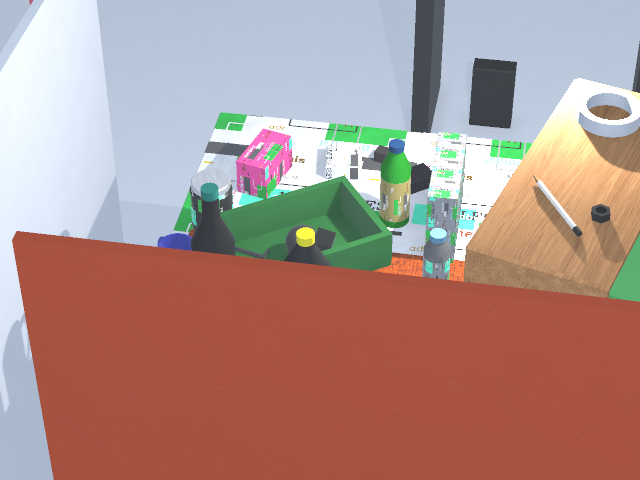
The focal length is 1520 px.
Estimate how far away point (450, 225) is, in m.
2.802
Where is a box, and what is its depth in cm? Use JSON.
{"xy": [264, 163], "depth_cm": 298.0}
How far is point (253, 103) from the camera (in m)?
4.577
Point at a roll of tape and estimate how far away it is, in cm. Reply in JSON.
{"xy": [604, 124], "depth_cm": 236.5}
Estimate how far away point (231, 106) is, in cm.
456.5
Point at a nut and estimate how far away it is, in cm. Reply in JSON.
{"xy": [600, 213], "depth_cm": 220.9}
